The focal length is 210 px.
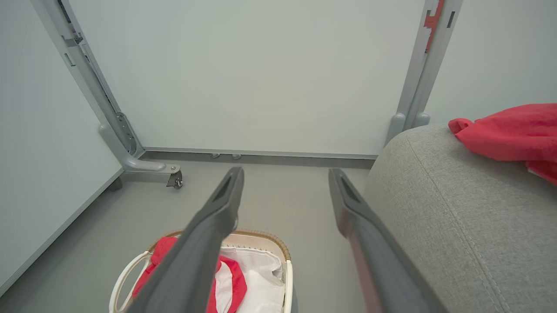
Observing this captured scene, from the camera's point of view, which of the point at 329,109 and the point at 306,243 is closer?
the point at 306,243

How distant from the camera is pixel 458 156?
296 mm

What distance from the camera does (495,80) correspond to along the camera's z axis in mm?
539

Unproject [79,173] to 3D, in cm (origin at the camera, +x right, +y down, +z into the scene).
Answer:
(-58.4, 5.0, 61.0)

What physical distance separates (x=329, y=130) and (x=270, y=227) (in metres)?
0.358

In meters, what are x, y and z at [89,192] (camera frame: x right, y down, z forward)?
(-0.581, 0.113, 0.642)

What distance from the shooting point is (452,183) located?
0.270m

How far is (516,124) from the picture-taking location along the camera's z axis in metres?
0.231

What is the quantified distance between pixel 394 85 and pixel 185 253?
0.672 meters

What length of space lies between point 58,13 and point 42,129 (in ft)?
1.103

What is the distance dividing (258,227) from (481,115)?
72.5cm

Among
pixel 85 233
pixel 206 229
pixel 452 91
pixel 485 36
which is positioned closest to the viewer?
pixel 206 229

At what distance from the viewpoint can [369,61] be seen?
563 mm

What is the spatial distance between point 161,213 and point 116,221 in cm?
14.5

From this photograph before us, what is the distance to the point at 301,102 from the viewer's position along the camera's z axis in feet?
2.157

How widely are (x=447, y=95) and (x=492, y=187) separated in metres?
0.456

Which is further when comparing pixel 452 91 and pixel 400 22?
pixel 452 91

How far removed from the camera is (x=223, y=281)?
1.440 feet

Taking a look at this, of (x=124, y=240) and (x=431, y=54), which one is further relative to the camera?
(x=124, y=240)

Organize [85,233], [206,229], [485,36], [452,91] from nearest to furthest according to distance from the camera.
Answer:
[206,229] → [485,36] → [452,91] → [85,233]

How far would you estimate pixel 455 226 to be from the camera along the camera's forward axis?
235 mm

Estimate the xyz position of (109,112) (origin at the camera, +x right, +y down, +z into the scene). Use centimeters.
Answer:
(-59.7, -15.6, 74.3)

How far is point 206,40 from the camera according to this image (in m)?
0.587
